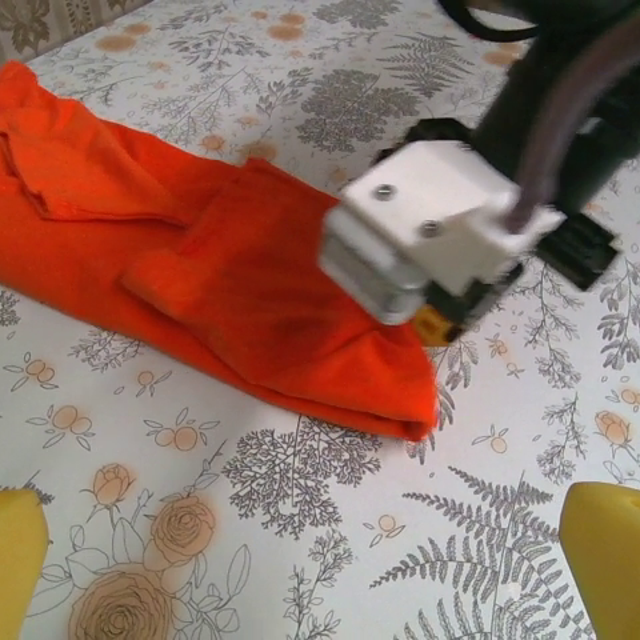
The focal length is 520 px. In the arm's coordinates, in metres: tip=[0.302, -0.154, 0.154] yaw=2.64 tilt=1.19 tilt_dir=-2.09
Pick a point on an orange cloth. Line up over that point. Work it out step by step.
Orange cloth: pixel (174, 250)
Going straight down, the gripper lands: below the picture
Offset right in the picture ≈ -0.068 m
Offset up in the picture ≈ 0.202 m
Picture right, in the arm's axes = (cos(yaw), sin(yaw)) = (cos(2.64), sin(2.64)) = (-0.877, 0.481)
Picture up, in the arm's axes = (-sin(yaw), cos(yaw)) = (-0.481, -0.877)
Move = offset right × picture right + offset up × picture up = -0.068 × (-0.877, 0.481) + 0.202 × (-0.481, -0.877) = (-0.038, -0.210) m
Target = tip + move = (0.302, -0.154) + (-0.038, -0.210) = (0.264, -0.364) m
Distance to move = √((-0.038)² + (-0.210)²) = 0.213 m
Lined up already (within 0.02 m)? 0.213 ≥ 0.02, so no
